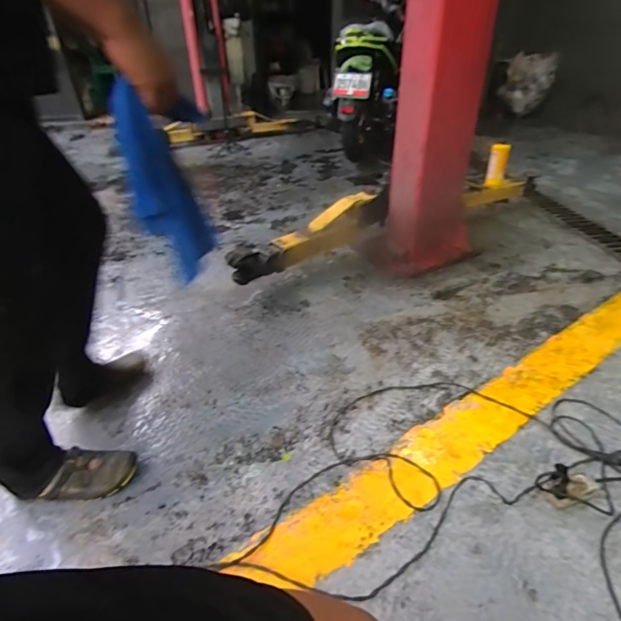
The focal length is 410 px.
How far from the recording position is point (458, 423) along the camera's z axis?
1166 millimetres

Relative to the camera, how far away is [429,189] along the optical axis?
1.83 m

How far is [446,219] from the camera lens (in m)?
1.92

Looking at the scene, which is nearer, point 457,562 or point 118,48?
point 118,48

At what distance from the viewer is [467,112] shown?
5.506 ft

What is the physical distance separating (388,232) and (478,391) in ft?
3.39

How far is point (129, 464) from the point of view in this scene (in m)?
0.99

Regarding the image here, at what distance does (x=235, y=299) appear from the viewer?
1.74 meters

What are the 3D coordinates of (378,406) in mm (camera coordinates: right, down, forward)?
(204, 285, 1214)

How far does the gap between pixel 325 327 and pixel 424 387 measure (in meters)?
0.45

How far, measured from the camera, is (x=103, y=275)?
1781mm

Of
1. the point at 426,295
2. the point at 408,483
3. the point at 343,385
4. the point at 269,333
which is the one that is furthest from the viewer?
the point at 426,295

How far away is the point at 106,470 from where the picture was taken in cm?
98.4

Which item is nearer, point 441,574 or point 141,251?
point 441,574

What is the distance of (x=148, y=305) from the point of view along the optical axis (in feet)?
5.57

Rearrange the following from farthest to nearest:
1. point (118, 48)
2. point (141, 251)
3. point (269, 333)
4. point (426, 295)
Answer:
point (141, 251), point (426, 295), point (269, 333), point (118, 48)

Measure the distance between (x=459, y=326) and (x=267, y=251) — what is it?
824 mm

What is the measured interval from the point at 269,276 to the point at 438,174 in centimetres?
87.1

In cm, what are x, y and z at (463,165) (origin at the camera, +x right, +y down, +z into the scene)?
(68.7, -65.0, 182.8)

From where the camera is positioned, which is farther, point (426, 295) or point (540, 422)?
point (426, 295)

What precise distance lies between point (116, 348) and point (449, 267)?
144.6cm

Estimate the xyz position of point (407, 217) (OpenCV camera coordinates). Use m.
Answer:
(0.456, -0.440, 1.918)

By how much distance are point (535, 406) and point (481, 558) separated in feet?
1.70
